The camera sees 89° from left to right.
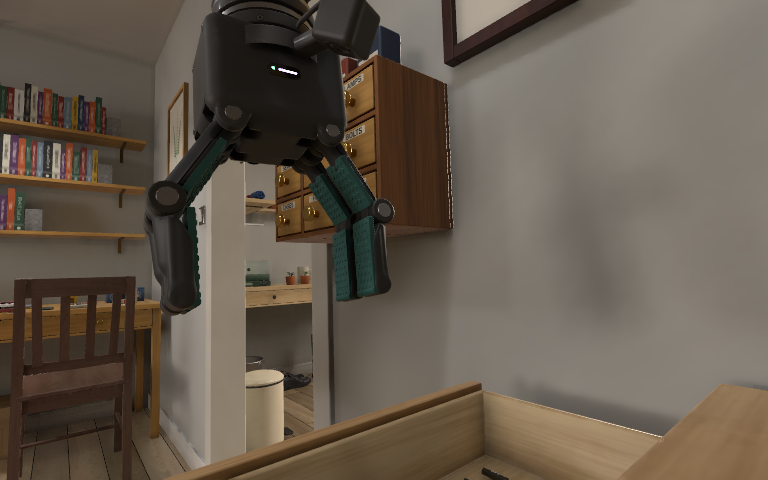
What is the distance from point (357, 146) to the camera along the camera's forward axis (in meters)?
0.619

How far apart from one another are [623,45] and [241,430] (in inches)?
73.82

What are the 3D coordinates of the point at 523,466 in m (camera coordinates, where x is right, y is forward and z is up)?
(0.157, 0.440, -0.254)

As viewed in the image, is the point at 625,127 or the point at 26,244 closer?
the point at 625,127

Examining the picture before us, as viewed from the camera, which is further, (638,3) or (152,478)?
(152,478)

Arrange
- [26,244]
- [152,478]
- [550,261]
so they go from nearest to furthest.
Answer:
1. [550,261]
2. [152,478]
3. [26,244]

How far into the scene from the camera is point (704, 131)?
0.411 meters

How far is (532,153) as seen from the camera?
1.841ft

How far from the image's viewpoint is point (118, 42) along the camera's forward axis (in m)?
2.653

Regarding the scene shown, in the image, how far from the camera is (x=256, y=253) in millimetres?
3339

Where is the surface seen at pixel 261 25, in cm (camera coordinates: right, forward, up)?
(-6.7, 21.4, 11.7)

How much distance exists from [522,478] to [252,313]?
313.6cm

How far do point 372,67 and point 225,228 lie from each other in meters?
1.349

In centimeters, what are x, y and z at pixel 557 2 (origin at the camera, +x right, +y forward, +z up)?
(22.9, 51.8, 31.4)

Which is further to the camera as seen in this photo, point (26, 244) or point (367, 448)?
point (26, 244)

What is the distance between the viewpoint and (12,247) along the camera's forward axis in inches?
93.62

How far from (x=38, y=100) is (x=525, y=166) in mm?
2981

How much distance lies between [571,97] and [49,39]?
3.377 metres

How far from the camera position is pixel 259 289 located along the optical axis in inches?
108.23

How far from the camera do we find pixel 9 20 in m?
2.396

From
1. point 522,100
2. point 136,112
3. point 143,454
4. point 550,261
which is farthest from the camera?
point 136,112

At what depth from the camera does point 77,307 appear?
2.056 m

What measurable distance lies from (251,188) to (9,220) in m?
1.539
